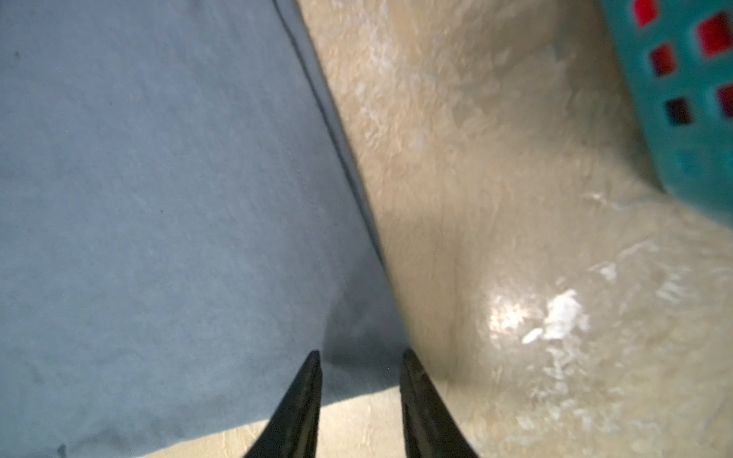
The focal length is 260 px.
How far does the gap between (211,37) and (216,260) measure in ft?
0.252

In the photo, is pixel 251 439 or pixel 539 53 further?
pixel 251 439

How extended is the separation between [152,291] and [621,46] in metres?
0.177

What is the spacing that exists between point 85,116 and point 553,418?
208 millimetres

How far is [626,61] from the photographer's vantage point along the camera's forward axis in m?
0.065

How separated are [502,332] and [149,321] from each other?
0.476 ft

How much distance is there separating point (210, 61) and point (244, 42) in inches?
0.56

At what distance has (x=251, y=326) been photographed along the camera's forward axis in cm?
10.8

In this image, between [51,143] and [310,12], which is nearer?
[310,12]

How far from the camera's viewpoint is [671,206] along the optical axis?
0.249ft

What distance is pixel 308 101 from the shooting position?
90 millimetres

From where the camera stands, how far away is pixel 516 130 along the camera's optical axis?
0.264 feet

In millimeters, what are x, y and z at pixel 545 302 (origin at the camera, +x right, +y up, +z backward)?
(58, -22, -87)

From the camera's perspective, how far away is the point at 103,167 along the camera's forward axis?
107mm

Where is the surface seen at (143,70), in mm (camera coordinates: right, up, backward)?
(-85, 57, -97)

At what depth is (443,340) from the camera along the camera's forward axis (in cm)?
9.5

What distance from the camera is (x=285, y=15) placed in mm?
86

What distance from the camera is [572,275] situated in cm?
8.4

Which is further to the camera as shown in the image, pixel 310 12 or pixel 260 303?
pixel 260 303

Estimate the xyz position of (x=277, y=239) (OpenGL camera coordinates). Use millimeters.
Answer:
(-34, -4, -100)

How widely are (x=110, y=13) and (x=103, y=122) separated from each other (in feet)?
0.124
